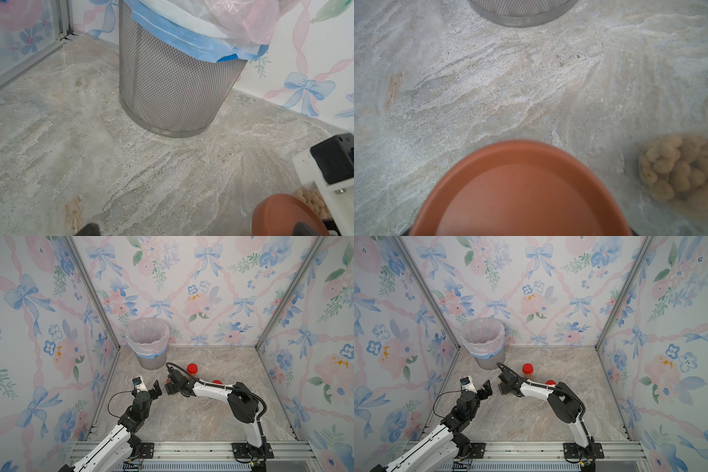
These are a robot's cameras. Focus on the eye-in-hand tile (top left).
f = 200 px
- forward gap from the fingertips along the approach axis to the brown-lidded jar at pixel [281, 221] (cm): 7
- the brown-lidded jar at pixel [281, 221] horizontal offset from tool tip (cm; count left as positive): -9
